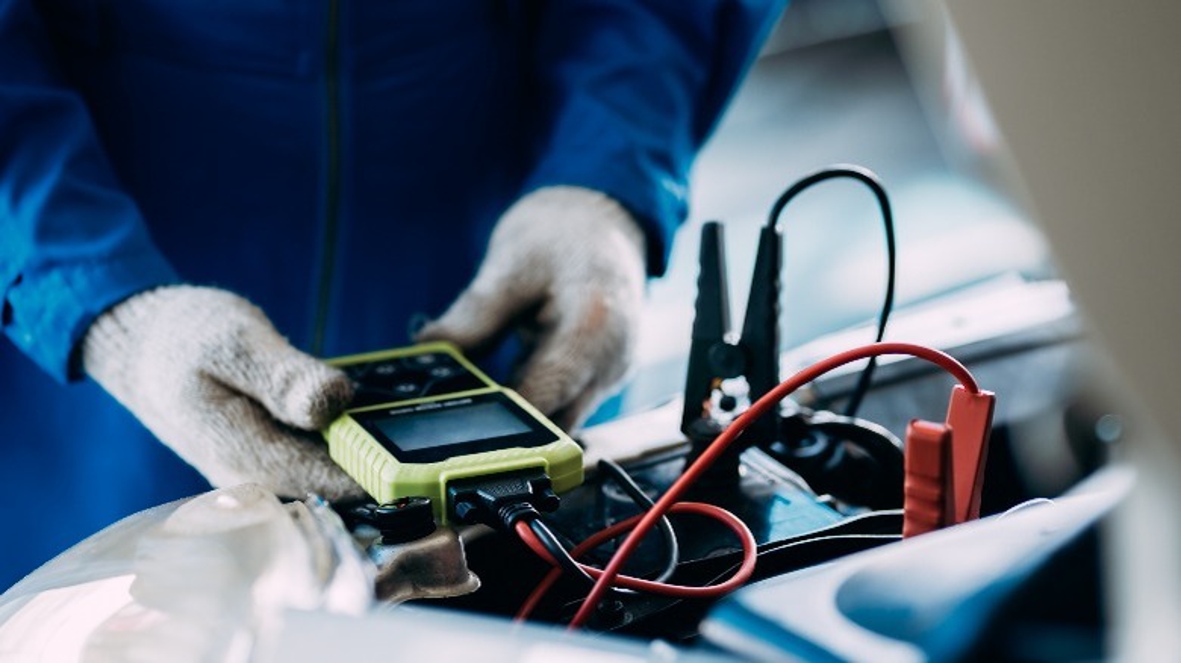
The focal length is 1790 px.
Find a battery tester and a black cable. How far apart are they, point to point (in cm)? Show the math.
Battery tester: pixel (439, 427), depth ≈ 91.2 cm
Black cable: pixel (889, 252), depth ≈ 107.4 cm
Offset in the image plane ≈ 27.4 cm
Depth offset = 107.4 - 91.2 = 16.2 cm
Distance = √(offset in the image plane² + depth offset²) = √(27.4² + 16.2²) = 31.8 cm
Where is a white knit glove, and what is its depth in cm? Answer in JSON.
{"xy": [221, 389], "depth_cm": 101.2}
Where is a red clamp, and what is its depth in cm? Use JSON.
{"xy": [947, 463], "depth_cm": 78.5}
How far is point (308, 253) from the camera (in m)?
1.31
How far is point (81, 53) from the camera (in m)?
1.23
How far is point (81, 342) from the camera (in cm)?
109.1
